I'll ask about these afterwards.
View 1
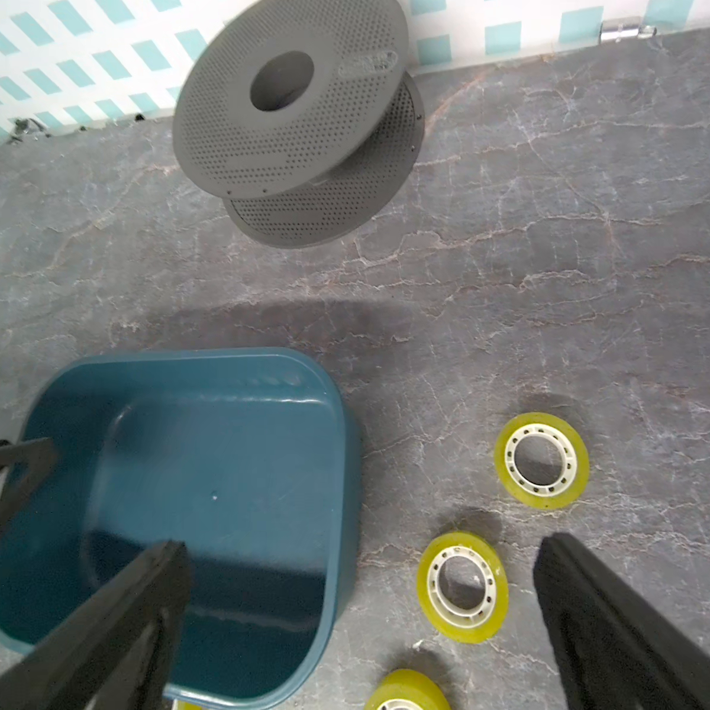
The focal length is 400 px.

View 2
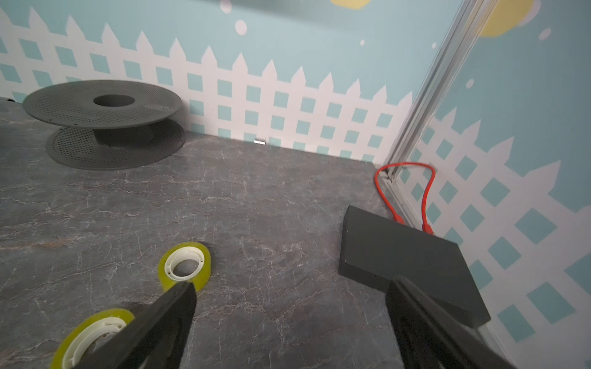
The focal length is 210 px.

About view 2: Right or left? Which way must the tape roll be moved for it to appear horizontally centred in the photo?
right
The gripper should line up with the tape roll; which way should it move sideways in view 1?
right
